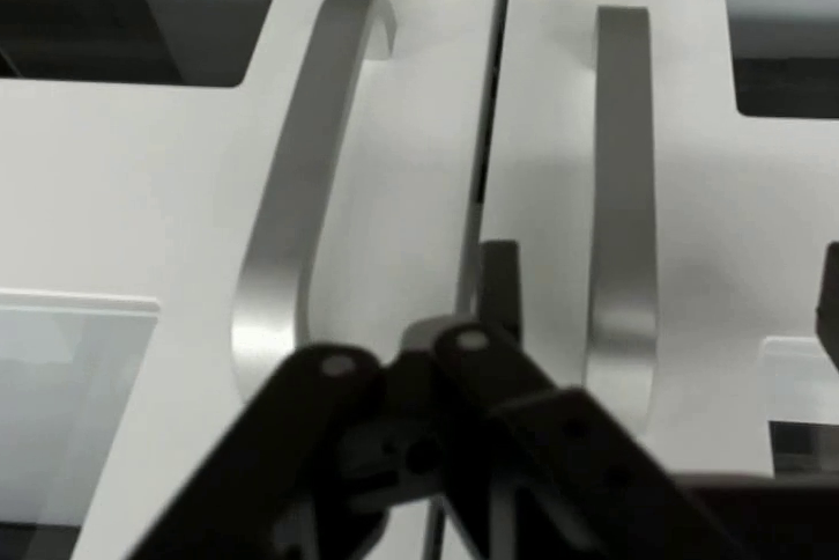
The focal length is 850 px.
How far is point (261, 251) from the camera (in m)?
0.171
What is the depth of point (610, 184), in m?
0.178
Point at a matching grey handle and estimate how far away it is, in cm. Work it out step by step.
Pixel: (299, 190)
Endpoints: (265, 182), (330, 196)
Size in the image = √((330 − 265)² + (196 − 182)²) = 66 px
Real size ≈ 1.5 cm
Depth = focal length × real size ÷ size in the image = 850 × 1.5 ÷ 66 = 19.3 cm
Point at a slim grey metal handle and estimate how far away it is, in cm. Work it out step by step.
Pixel: (624, 201)
Endpoints: (593, 216), (656, 219)
Size in the image = √((656 − 593)² + (219 − 216)²) = 63 px
Real size ≈ 1.3 cm
Depth = focal length × real size ÷ size in the image = 850 × 1.3 ÷ 63 = 17.5 cm
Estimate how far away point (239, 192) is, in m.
0.204
